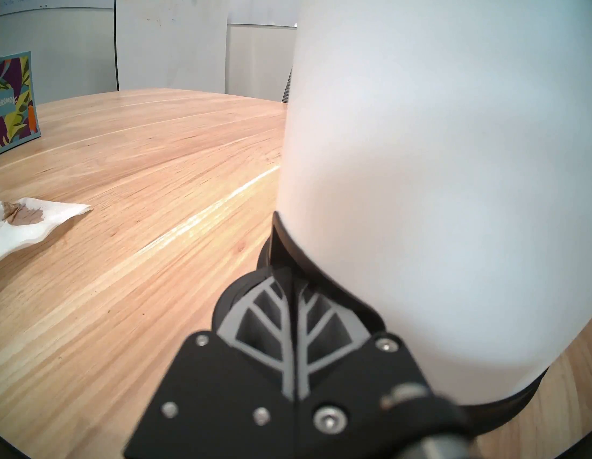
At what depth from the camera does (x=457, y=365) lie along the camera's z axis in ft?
0.235

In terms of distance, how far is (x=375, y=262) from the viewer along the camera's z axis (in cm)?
7.6

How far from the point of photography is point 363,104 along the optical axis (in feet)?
0.219

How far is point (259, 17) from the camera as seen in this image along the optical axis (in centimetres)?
229.3

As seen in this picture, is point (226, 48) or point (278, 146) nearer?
point (278, 146)

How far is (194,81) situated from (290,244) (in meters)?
2.695

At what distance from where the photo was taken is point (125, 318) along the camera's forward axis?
0.378 ft

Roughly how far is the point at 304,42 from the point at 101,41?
2.432 m

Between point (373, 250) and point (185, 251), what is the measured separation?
0.412 feet

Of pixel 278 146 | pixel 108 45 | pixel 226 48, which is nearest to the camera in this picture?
pixel 278 146

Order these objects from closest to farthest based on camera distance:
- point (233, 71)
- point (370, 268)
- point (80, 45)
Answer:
point (370, 268) → point (80, 45) → point (233, 71)

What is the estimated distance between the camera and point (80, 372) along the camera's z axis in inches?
3.49

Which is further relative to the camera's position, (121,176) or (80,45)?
(80,45)

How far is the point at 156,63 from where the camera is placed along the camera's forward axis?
180.3cm

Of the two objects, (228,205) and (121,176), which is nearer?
(228,205)

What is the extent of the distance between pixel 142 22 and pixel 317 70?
2.324 m

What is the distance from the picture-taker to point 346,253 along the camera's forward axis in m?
0.083

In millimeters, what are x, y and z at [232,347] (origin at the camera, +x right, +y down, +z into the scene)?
(-17, 33, 71)

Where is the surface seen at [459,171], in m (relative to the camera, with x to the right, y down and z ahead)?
(0.037, -0.013, 0.056)

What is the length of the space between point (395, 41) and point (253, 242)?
0.143m

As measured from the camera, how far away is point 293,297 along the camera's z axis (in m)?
0.097

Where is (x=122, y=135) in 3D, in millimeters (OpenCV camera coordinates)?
(-250, -134, 344)
